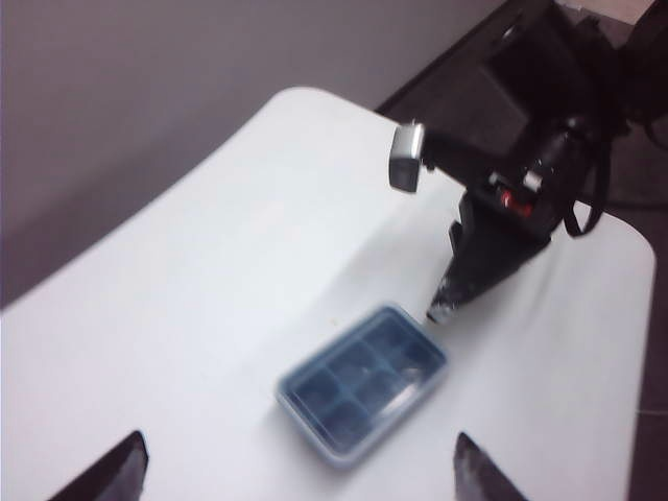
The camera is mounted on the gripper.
depth from camera for the surface at [471, 370]
Report lengths in inches. Leave out the unit.
14.3

From where this photo was taken, how far away is the surface at [220, 316] in inches? Leave out the unit.
14.3

So how far away from us is the surface at [255, 232] in this picture in inches? Leave out the unit.
17.0

Tell me which of the surface at [533, 407] and the surface at [346, 34] is more distant from the lens.
surface at [346, 34]

Using depth, how far is the surface at [346, 34] from the surface at [220, 316] in inches? Leave out the unit.
40.4

How far apart, point to point, are the surface at [255, 232] and the surface at [471, 370] in inches? Leave out the unit.
8.6

The surface at [149, 44] or the surface at [562, 354]: which one is nearer the camera?
surface at [562, 354]

What is the direct line distance between the surface at [149, 44] and the surface at [533, 407] in inches? Leave out the unit.
28.0

